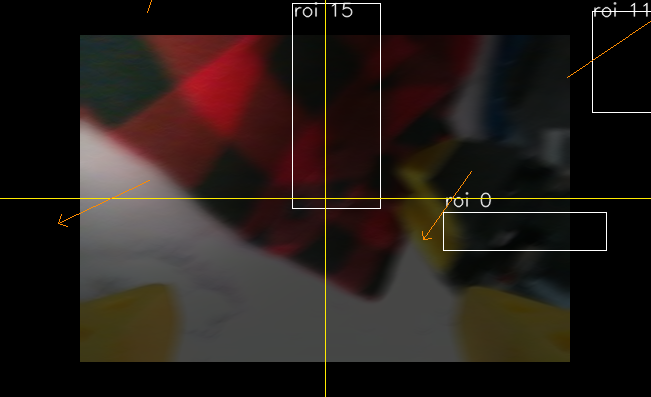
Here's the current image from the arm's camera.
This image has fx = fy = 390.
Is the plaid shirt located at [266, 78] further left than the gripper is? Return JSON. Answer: {"result": true}
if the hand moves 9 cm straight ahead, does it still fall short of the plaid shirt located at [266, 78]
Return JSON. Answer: {"result": true}
